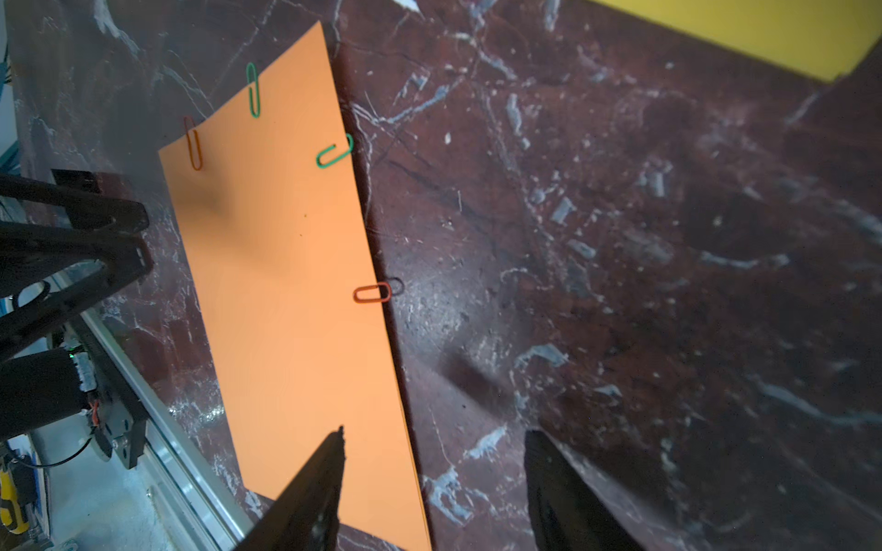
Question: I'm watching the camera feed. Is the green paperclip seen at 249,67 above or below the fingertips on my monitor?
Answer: The green paperclip seen at 249,67 appears above the fingertips in the shot.

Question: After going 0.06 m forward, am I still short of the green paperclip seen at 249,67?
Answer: Yes.

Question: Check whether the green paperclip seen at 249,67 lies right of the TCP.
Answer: No.

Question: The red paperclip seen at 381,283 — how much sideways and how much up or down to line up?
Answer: Shift it 0.022 m to the left and 0.027 m up.

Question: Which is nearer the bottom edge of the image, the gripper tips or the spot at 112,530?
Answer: The spot at 112,530 is nearer the bottom of the image than the gripper tips.

